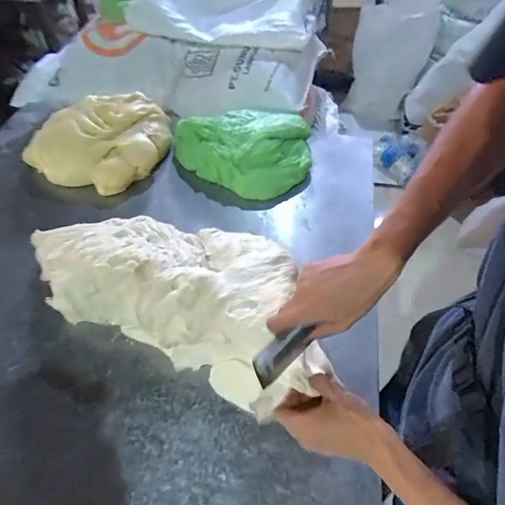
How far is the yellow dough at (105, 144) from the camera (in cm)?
81.1
